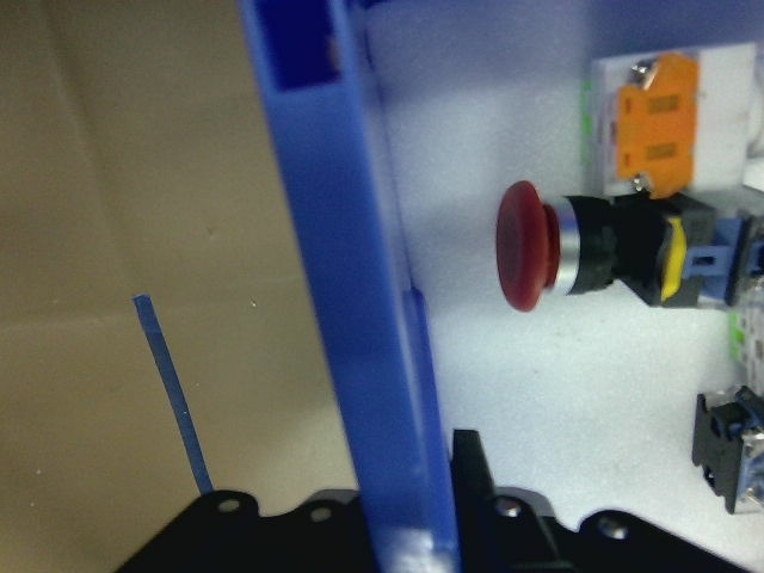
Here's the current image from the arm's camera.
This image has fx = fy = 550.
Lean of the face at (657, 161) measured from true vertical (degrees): 86
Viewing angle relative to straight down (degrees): 23
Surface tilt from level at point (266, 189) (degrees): 0
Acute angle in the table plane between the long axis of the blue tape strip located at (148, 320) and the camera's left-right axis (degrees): 82
